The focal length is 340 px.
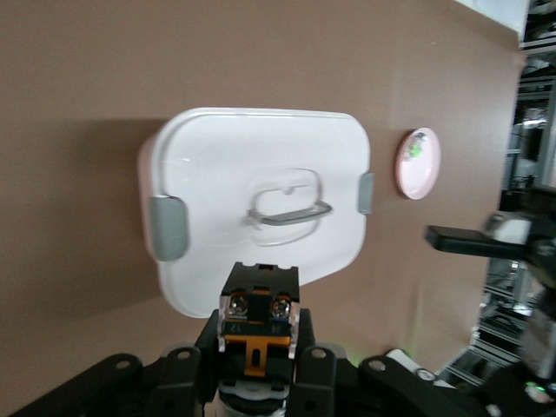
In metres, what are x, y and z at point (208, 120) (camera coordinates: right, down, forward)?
(-0.073, -0.094, 0.343)

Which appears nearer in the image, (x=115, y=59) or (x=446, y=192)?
(x=115, y=59)

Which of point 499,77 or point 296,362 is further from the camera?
point 499,77

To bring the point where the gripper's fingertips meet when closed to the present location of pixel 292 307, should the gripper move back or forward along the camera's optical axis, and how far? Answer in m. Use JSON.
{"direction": "back", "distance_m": 0.042}

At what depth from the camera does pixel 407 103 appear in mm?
813

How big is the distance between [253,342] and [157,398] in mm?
37

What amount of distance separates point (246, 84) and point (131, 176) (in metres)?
0.228

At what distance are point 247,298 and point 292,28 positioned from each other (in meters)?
0.565

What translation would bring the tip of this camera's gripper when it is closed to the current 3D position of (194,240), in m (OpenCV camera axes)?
(-0.082, -0.032, 0.194)

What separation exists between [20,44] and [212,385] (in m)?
0.421

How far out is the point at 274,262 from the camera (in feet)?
1.440

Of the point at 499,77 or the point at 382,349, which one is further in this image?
the point at 499,77

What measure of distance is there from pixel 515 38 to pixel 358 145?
106.0cm

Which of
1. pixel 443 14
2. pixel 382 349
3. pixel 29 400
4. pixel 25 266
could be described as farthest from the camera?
pixel 382 349

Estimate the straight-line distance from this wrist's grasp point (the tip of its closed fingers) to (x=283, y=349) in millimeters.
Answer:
48

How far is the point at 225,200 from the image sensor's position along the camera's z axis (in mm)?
374

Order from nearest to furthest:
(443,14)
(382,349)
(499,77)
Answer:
(443,14)
(382,349)
(499,77)

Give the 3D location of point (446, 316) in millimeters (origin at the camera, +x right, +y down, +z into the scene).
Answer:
(598, 376, 1203)

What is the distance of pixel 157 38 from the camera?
441mm

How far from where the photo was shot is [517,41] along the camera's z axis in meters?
1.152

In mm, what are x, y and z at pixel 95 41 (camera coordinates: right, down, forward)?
(-222, -204, 399)

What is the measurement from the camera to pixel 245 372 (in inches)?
4.64

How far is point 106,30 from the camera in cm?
40.4

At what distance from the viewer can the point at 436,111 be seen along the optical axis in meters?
0.905

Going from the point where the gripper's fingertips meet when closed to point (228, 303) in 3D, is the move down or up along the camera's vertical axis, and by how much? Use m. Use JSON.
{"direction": "up", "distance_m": 0.029}

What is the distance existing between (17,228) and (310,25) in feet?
1.771

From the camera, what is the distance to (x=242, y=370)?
12.0cm
